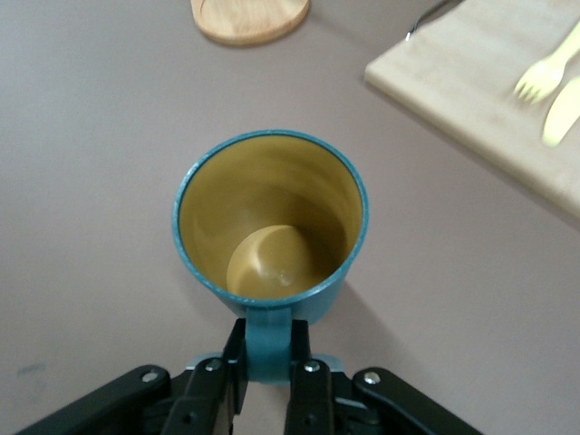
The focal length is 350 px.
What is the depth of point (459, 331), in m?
0.227
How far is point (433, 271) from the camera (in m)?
0.247
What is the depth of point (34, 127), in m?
0.367
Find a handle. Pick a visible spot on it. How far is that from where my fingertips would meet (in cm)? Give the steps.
Where the fingertips would meet: pixel (270, 354), depth ≈ 16.4 cm
Handle: pixel (268, 326), depth ≈ 12.9 cm
Forward = object depth − fingertip depth = 12.9 − 16.4 = -3.5 cm
Right of the fingertips ≈ 0.1 cm
Down from the fingertips ≈ -2.4 cm
Distance = √(forward² + right² + down²) = √((-3.5)² + 0.1² + (-2.4)²) = 4.2 cm
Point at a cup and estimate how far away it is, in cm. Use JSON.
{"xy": [270, 208], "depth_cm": 20.2}
